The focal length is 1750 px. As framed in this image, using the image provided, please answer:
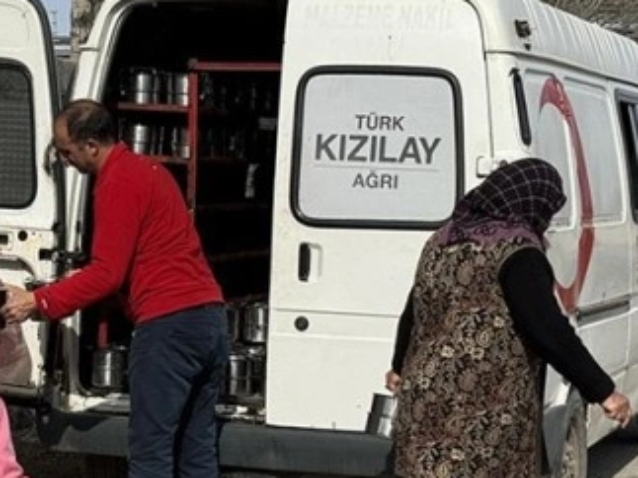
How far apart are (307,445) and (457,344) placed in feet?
4.17

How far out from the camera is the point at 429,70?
22.8ft

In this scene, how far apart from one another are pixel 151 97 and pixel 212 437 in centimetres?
185

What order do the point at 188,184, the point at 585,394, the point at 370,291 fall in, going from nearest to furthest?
the point at 585,394 → the point at 370,291 → the point at 188,184

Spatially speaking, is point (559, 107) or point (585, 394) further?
point (559, 107)

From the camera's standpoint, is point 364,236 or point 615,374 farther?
point 615,374

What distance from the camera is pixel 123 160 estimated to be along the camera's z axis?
6.67m

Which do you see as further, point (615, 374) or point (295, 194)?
point (615, 374)

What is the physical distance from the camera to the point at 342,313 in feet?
22.9

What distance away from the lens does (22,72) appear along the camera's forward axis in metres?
7.22

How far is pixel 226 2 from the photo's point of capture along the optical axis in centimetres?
755

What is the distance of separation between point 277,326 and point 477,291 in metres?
1.35

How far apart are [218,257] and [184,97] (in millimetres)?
892

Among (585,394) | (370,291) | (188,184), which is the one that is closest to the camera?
(585,394)

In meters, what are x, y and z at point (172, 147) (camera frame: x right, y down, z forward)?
(-0.70, -0.44, 8.38)

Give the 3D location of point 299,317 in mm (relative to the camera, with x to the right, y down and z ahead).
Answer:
(-79, 314, 7041)

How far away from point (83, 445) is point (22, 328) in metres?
0.55

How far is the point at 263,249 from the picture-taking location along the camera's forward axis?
9038mm

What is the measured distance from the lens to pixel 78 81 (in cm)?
748

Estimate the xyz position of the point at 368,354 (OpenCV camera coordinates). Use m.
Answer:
(0.20, 0.46, 6.96)

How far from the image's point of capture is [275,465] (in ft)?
23.2

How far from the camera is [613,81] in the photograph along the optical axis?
893cm

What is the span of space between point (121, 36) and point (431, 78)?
64.7 inches
